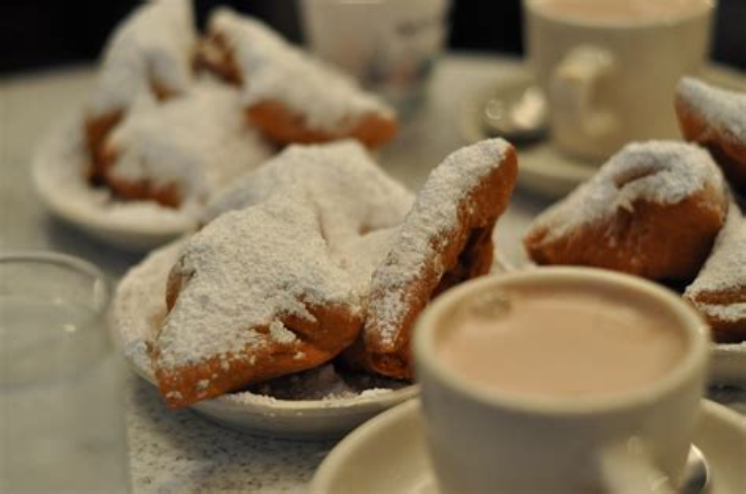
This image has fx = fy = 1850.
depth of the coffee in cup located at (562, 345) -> 55.2cm
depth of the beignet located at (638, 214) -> 70.9cm
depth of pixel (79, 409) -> 59.1cm
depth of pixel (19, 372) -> 58.3cm
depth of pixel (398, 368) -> 65.4cm
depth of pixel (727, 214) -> 70.4cm
